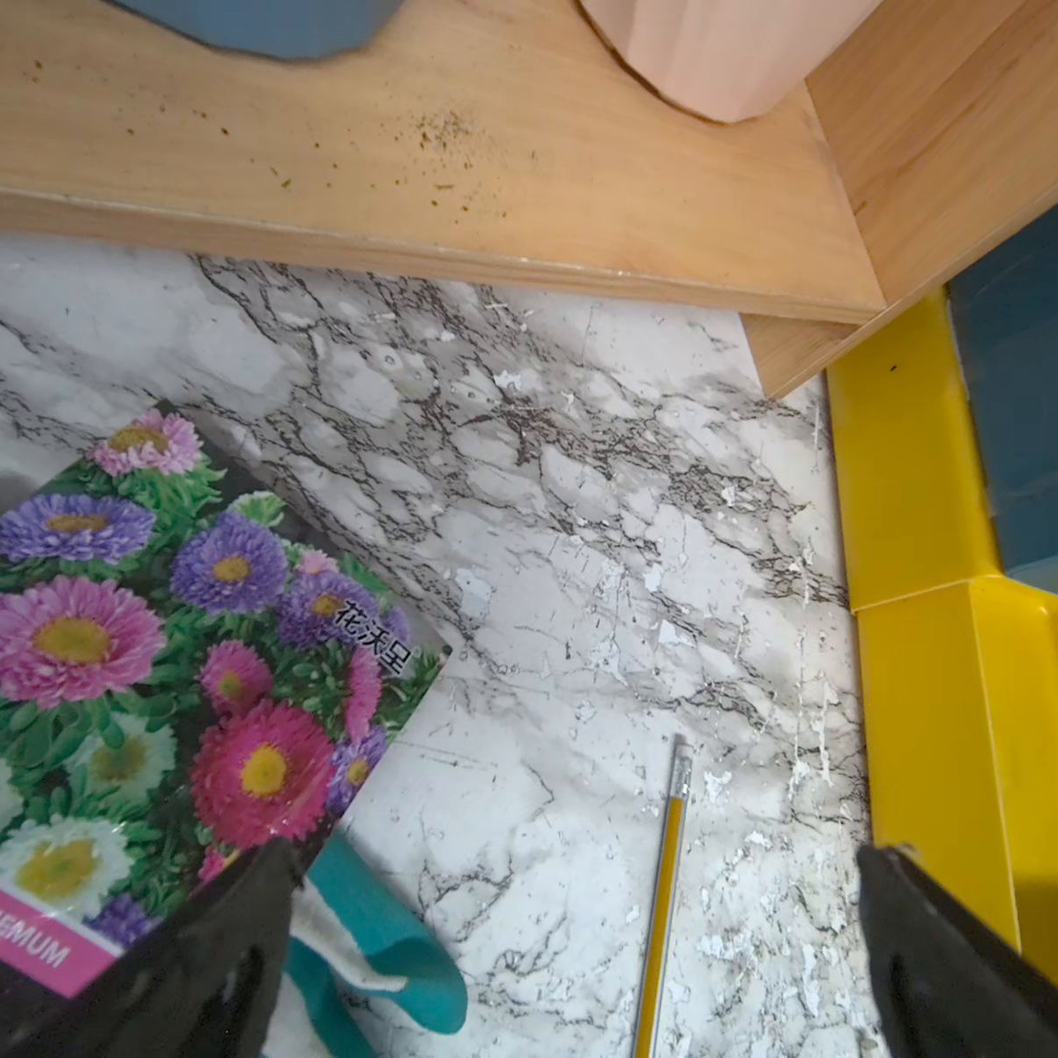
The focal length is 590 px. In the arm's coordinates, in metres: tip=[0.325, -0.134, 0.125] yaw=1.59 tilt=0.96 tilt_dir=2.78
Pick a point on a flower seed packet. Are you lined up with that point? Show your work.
Flower seed packet: at (130, 696)
Going straight down, the gripper lands at: (404, 842)
Error right in the image ≈ -0.076 m
Error up in the image ≈ 0.033 m
Image right, in the arm's axes = (cos(yaw), sin(yaw)) = (cos(1.59), sin(1.59)) = (-0.019, 1.000)
Image up, in the arm's axes = (-sin(yaw), cos(yaw)) = (-1.000, -0.019)
Move = error right × image right + error up × image up = -0.076 × (-0.019, 1.000) + 0.033 × (-1.000, -0.019) = (-0.032, -0.077) m
Target = tip + move = (0.325, -0.134) + (-0.032, -0.077) = (0.293, -0.211) m
Distance to move = √((-0.032)² + (-0.077)²) = 0.083 m
Lined up (within 0.02 m)? 0.083 ≥ 0.02, so no
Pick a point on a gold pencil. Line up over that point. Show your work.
Gold pencil: at (682, 751)
Going straight down, the gripper lands at: (404, 842)
Error right in the image ≈ 0.108 m
Error up in the image ≈ 0.028 m
Image right, in the arm's axes = (cos(yaw), sin(yaw)) = (cos(1.59), sin(1.59)) = (-0.019, 1.000)
Image up, in the arm's axes = (-sin(yaw), cos(yaw)) = (-1.000, -0.019)
Move = error right × image right + error up × image up = 0.108 × (-0.019, 1.000) + 0.028 × (-1.000, -0.019) = (-0.030, 0.107) m
Target = tip + move = (0.325, -0.134) + (-0.030, 0.107) = (0.295, -0.027) m
Distance to move = √((-0.030)² + 0.107²) = 0.111 m
Already lined up (within 0.02 m)? 0.111 ≥ 0.02, so no
